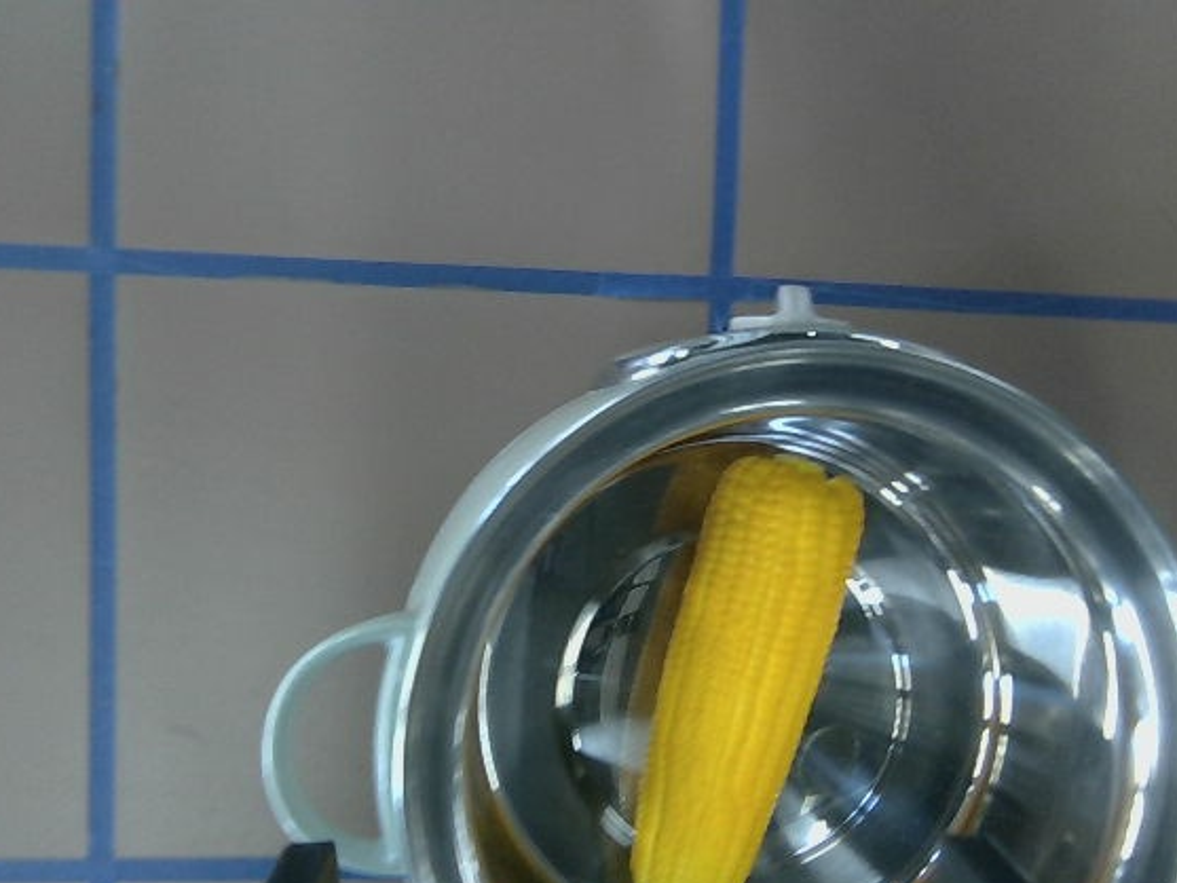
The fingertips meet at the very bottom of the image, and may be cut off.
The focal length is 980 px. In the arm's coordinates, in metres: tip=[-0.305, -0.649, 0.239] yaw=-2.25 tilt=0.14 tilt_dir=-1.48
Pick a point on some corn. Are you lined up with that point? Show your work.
Corn: at (755, 622)
Spot straight below the gripper: (535, 668)
Error right in the image ≈ 0.066 m
Error up in the image ≈ 0.020 m
Image right, in the arm's axes = (cos(yaw), sin(yaw)) = (cos(-2.25), sin(-2.25)) = (-0.628, -0.778)
Image up, in the arm's axes = (-sin(yaw), cos(yaw)) = (0.778, -0.628)
Move = error right * image right + error up * image up = 0.066 * (-0.628, -0.778) + 0.020 * (0.778, -0.628) = (-0.026, -0.064) m
Target = tip + move = (-0.305, -0.649) + (-0.026, -0.064) = (-0.331, -0.713) m
Distance to move = sqrt((-0.026)^2 + (-0.064)^2) = 0.069 m
Lined up (within 0.02 m)? 0.069 >= 0.02, so no
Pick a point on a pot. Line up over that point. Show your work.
Pot: at (1019, 696)
Spot straight below the gripper: (535, 668)
Error right in the image ≈ 0.168 m
Error up in the image ≈ -0.011 m
Image right, in the arm's axes = (cos(yaw), sin(yaw)) = (cos(-2.25), sin(-2.25)) = (-0.628, -0.778)
Image up, in the arm's axes = (-sin(yaw), cos(yaw)) = (0.778, -0.628)
Move = error right * image right + error up * image up = 0.168 * (-0.628, -0.778) + (-0.011) * (0.778, -0.628) = (-0.114, -0.124) m
Target = tip + move = (-0.305, -0.649) + (-0.114, -0.124) = (-0.419, -0.773) m
Distance to move = sqrt((-0.114)^2 + (-0.124)^2) = 0.168 m
Lined up before the move (within 0.02 m)? 0.168 >= 0.02, so no
